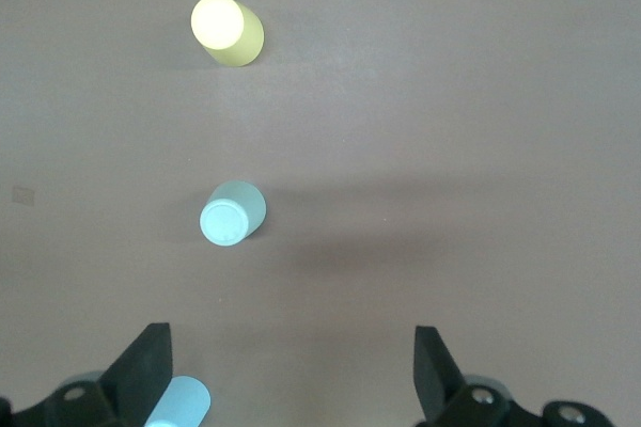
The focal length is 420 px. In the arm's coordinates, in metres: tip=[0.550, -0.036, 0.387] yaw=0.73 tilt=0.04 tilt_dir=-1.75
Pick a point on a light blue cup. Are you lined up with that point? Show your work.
Light blue cup: pixel (234, 210)
Spot straight below the gripper: (321, 189)
Error right in the picture ≈ -0.099 m
Error up in the picture ≈ -0.011 m
Picture right, in the arm's axes = (cos(yaw), sin(yaw)) = (cos(0.73), sin(0.73)) = (0.745, 0.667)
Picture up, in the arm's axes = (-sin(yaw), cos(yaw)) = (-0.667, 0.745)
Move = error right × picture right + error up × picture up = -0.099 × (0.745, 0.667) + (-0.011) × (-0.667, 0.745) = (-0.066, -0.074) m
New position = tip + move = (0.550, -0.036) + (-0.066, -0.074) = (0.484, -0.110) m
Distance to move = √((-0.066)² + (-0.074)²) = 0.099 m
Lined up (within 0.02 m)? 0.099 ≥ 0.02, so no
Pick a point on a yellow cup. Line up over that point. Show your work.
Yellow cup: pixel (230, 31)
Spot straight below the gripper: (321, 189)
Error right in the picture ≈ -0.094 m
Error up in the picture ≈ 0.185 m
Picture right, in the arm's axes = (cos(yaw), sin(yaw)) = (cos(0.73), sin(0.73)) = (0.745, 0.667)
Picture up, in the arm's axes = (-sin(yaw), cos(yaw)) = (-0.667, 0.745)
Move = error right × picture right + error up × picture up = -0.094 × (0.745, 0.667) + 0.185 × (-0.667, 0.745) = (-0.193, 0.075) m
New position = tip + move = (0.550, -0.036) + (-0.193, 0.075) = (0.357, 0.039) m
Distance to move = √((-0.193)² + 0.075²) = 0.207 m
Already lined up (within 0.02 m)? 0.207 ≥ 0.02, so no
